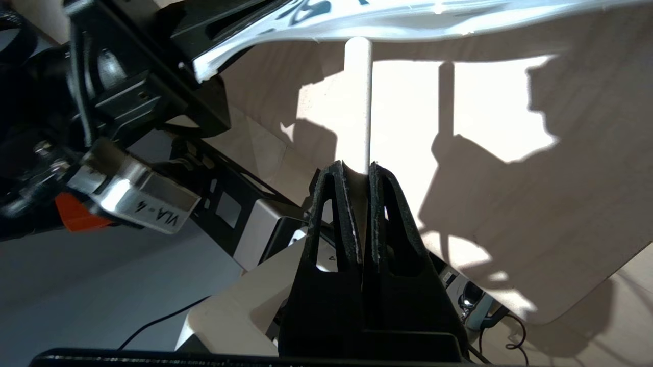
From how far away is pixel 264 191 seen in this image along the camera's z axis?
54.7 centimetres

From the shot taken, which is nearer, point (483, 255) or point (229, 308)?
point (483, 255)

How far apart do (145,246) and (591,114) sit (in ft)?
3.47

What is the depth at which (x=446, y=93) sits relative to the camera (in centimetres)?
22.0

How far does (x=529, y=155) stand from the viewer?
20.3 centimetres

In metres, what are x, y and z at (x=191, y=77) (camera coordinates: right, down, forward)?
(-0.078, -0.061, 0.187)

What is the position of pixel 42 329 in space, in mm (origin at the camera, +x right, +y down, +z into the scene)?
(-697, 351, 794)

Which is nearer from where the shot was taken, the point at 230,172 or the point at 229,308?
the point at 229,308

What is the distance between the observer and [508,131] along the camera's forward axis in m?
0.21

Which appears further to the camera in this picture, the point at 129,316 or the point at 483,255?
the point at 129,316

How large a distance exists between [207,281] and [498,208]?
51.57 inches

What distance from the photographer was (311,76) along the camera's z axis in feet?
0.90

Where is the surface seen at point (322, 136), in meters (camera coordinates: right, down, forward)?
(-0.005, -0.041, 0.281)

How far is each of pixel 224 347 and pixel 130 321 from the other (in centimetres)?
98.0

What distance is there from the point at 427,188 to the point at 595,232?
0.10 meters

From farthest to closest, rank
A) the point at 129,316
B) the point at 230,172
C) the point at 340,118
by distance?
the point at 129,316 → the point at 230,172 → the point at 340,118

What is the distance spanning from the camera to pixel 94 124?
0.565 ft

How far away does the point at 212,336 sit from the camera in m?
0.30

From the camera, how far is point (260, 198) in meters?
0.53

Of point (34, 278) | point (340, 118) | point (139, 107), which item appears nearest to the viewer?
point (139, 107)

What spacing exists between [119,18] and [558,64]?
0.23 metres

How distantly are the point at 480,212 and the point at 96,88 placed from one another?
0.24 metres

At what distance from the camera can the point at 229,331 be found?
12.33 inches
